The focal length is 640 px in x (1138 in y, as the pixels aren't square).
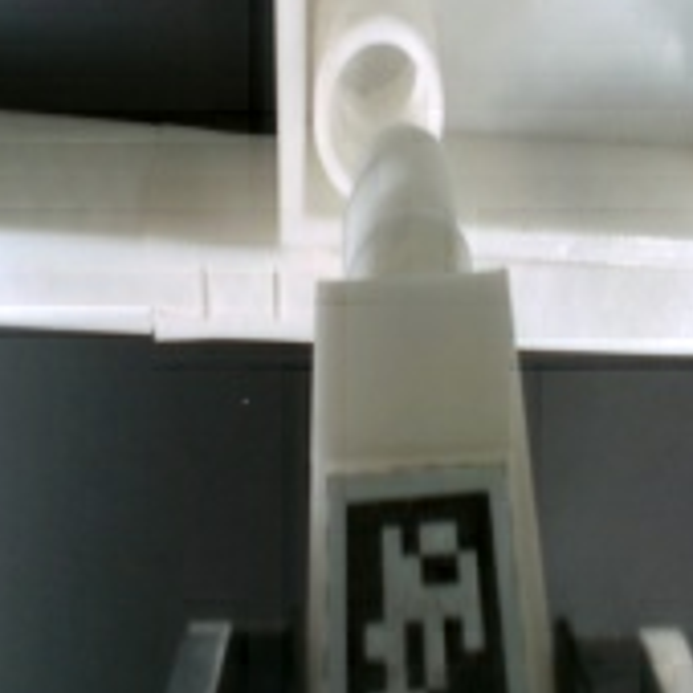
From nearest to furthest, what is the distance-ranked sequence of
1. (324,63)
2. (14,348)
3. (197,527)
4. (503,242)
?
(324,63) < (503,242) < (14,348) < (197,527)

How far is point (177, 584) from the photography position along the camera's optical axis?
0.301 meters

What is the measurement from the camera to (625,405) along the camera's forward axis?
25.6 cm

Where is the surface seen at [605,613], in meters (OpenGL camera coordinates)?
(0.131, -0.076, -0.320)

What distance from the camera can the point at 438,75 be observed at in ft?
0.521

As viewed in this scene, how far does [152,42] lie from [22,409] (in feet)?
0.366

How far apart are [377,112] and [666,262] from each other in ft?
0.289

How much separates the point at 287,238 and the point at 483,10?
6.6 centimetres

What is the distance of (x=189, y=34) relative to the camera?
186 mm

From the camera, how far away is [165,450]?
262mm

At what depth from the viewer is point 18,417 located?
25.4cm

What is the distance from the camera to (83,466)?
10.48 inches

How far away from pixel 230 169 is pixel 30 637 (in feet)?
0.655

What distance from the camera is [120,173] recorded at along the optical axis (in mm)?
189

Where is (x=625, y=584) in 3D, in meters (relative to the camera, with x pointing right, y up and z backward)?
(0.137, -0.066, -0.310)

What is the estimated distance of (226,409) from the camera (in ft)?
0.830

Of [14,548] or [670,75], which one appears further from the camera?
[14,548]

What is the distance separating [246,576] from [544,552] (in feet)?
0.453

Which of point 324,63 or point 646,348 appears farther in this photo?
point 646,348

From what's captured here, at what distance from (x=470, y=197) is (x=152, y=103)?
9.6 cm

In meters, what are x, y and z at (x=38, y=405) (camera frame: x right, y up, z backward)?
(-0.115, -0.012, -0.251)

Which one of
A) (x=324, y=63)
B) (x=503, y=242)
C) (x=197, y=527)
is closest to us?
(x=324, y=63)

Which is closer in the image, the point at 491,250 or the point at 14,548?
the point at 491,250
